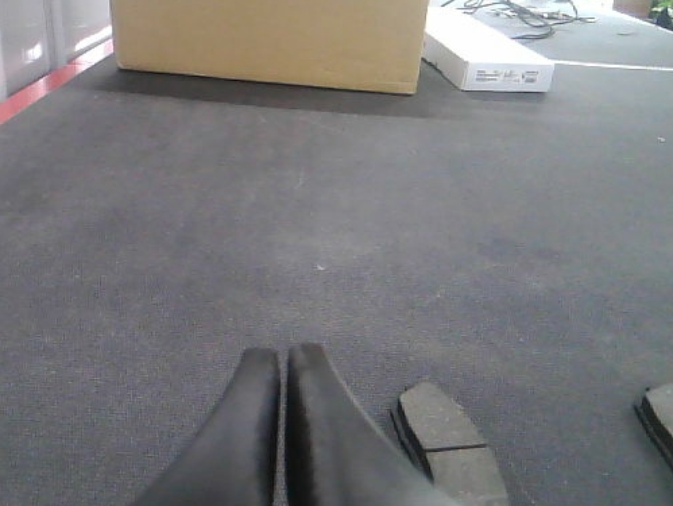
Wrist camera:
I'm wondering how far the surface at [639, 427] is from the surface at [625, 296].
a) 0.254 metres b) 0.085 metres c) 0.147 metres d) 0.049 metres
c)
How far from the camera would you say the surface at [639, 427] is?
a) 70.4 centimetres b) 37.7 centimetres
b)
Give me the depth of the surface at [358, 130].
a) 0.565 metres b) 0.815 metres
b)
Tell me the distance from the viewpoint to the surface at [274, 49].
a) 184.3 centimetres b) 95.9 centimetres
b)
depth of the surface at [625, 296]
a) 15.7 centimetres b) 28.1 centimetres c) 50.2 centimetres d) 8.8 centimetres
c)
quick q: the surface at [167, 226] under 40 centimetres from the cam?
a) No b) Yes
a)
